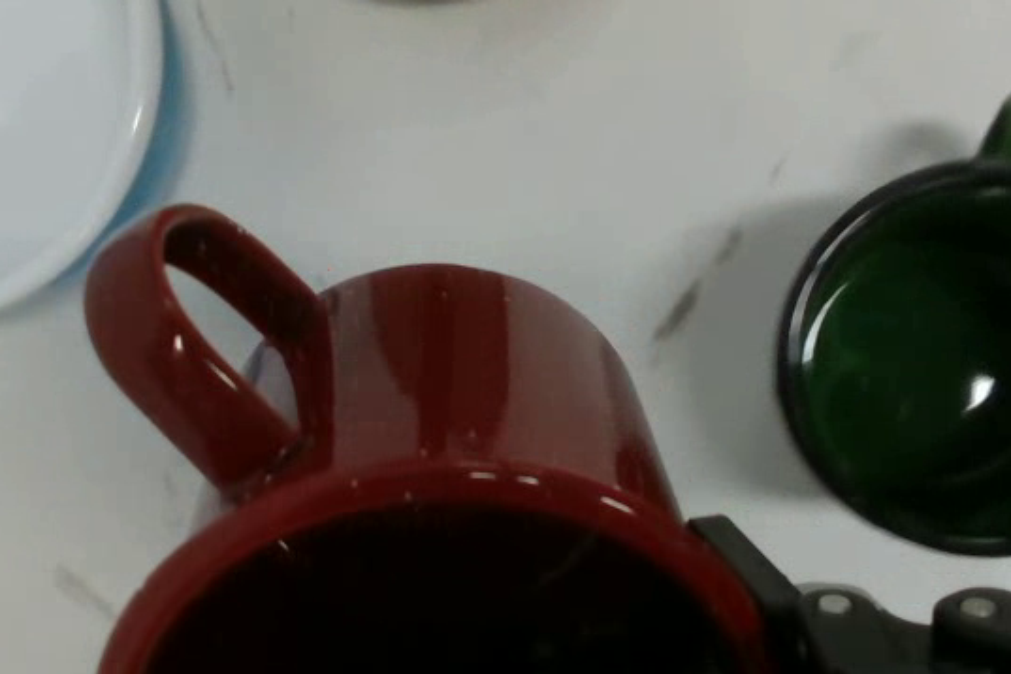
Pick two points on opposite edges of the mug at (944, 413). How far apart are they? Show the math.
Actual size ≈ 9.2 cm
Edges: (944, 166), (944, 548)
Apparent size = 548 − 166 = 382 px
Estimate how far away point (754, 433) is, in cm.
34.7
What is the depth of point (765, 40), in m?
0.339
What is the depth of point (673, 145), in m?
0.346
